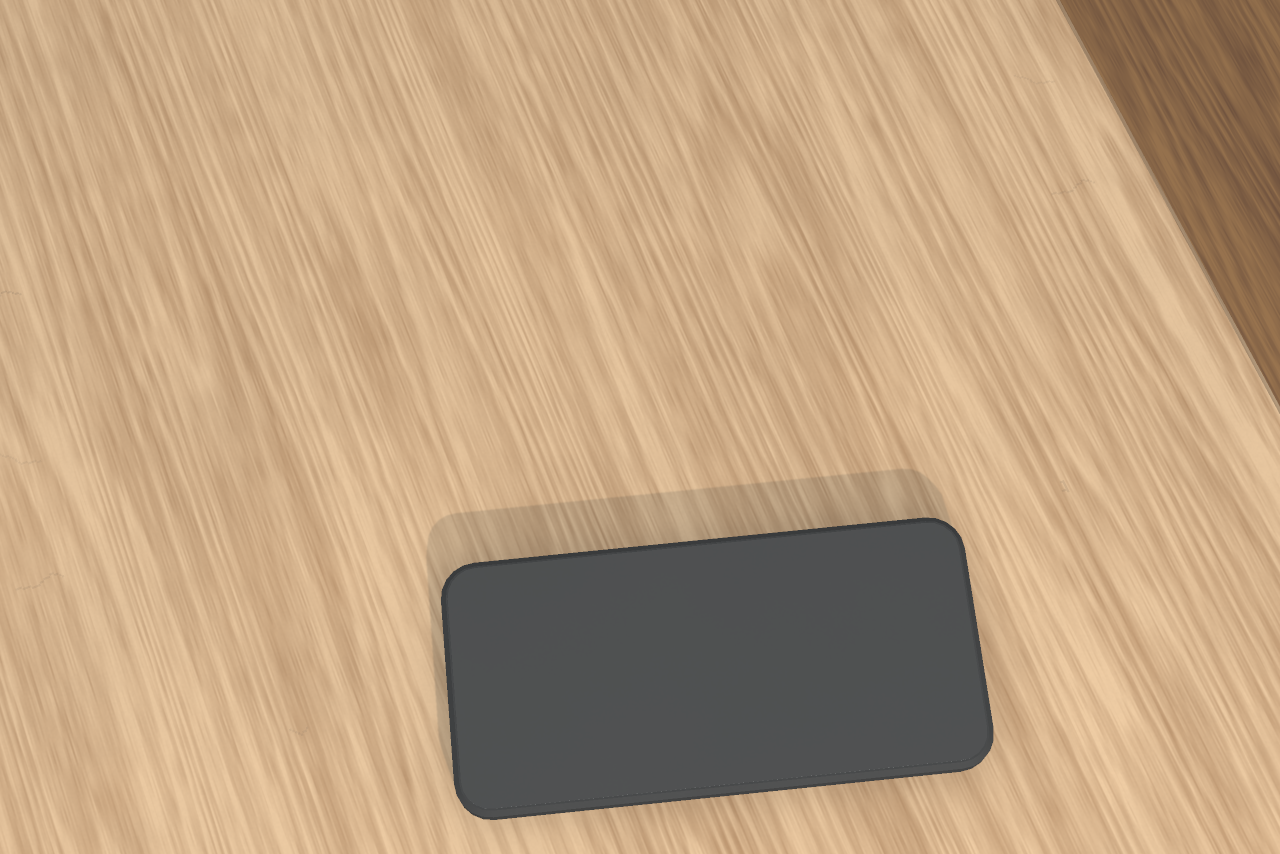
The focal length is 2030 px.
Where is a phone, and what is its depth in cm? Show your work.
Pixel: (713, 668)
Endpoints: (448, 695), (979, 641)
Size in the image = √((979 − 448)² + (695 − 641)²) = 534 px
Physical size ≈ 14.3 cm
Depth = focal length × physical size / size in the image = 2030 × 14.3 / 534 = 54.4 cm
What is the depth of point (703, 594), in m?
0.548
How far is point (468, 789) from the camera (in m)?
0.532
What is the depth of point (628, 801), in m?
0.532
